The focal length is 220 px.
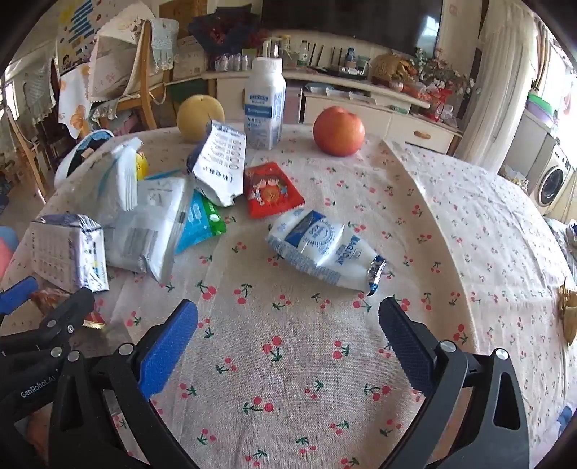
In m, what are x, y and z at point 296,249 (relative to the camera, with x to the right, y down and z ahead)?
(0.005, 0.008, 0.165)

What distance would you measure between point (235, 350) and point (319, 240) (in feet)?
0.335

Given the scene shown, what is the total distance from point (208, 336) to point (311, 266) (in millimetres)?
89

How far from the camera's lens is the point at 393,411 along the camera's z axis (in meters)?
0.105

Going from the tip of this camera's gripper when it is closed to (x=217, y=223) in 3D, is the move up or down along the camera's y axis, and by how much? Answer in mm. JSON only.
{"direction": "up", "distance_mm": 51}

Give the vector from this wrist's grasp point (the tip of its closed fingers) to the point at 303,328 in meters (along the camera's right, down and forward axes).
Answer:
(0.008, 0.026, 0.018)

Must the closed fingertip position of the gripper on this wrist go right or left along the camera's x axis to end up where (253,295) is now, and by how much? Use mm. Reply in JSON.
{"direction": "left", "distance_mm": 28}

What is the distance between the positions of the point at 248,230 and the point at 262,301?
0.237 ft

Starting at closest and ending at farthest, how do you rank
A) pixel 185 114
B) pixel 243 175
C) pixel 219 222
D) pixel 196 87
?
pixel 219 222 < pixel 243 175 < pixel 185 114 < pixel 196 87

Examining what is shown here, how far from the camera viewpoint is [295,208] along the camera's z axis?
0.218 m

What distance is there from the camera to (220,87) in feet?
3.547

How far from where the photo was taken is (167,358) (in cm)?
7.0

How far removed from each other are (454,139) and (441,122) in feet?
0.606

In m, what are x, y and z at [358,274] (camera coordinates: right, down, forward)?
(0.049, 0.025, 0.153)

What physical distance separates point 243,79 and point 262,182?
1238mm

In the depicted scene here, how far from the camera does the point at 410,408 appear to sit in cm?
10.4

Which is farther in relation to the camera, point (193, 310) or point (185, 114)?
point (185, 114)

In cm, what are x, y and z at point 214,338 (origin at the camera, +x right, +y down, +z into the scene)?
(-5.2, 6.8, 13.6)

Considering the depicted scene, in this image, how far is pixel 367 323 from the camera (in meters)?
0.151

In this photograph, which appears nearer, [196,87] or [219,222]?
[219,222]

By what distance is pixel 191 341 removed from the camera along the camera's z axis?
131 mm

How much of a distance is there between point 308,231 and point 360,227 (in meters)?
0.069

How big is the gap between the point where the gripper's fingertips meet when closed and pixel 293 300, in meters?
0.033

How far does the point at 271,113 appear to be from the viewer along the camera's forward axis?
0.266 m

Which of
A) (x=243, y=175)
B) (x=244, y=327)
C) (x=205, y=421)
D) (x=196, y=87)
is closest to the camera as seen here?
(x=205, y=421)

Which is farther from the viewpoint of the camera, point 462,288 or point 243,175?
point 243,175

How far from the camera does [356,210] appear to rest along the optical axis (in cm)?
23.3
